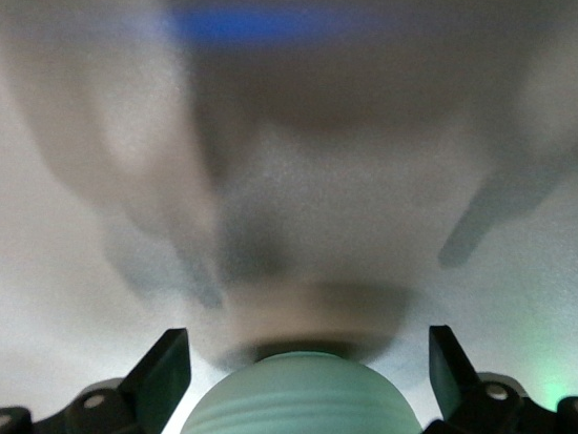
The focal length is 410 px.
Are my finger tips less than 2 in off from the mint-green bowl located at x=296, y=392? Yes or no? yes
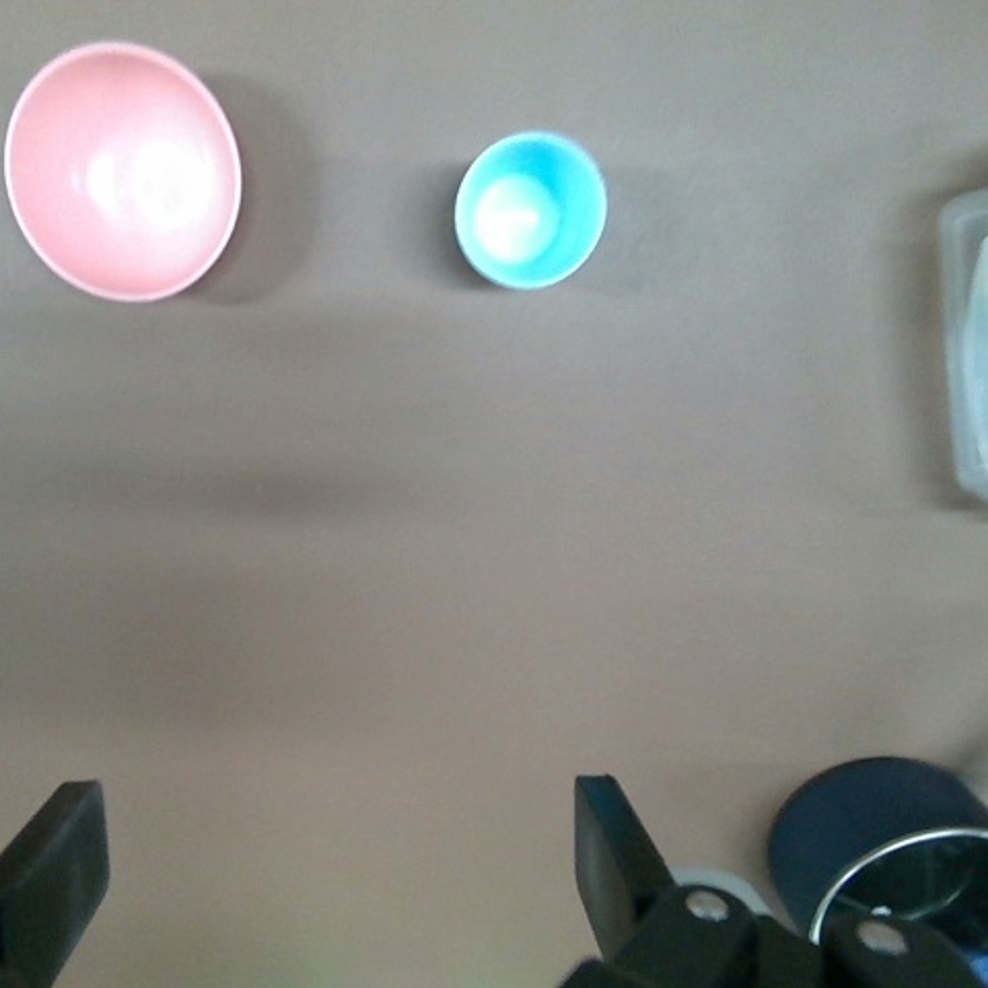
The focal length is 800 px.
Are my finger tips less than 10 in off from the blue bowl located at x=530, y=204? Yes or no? no
